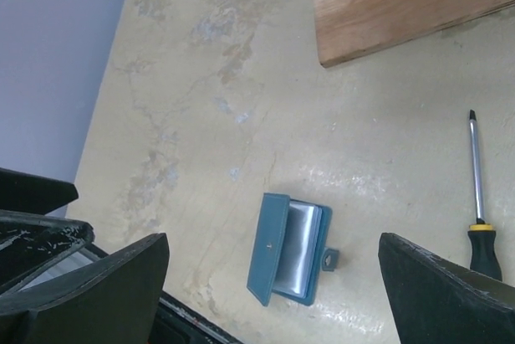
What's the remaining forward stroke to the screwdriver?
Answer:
Estimated 8.3 centimetres.
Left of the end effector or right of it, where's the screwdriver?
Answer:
Right, I think.
